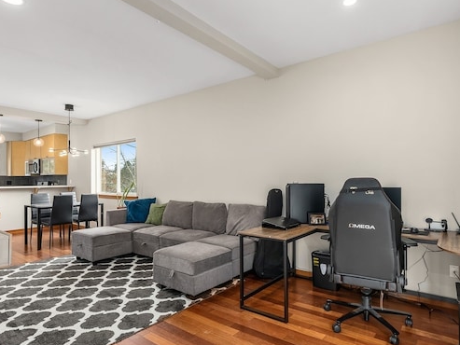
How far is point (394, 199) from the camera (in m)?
3.002
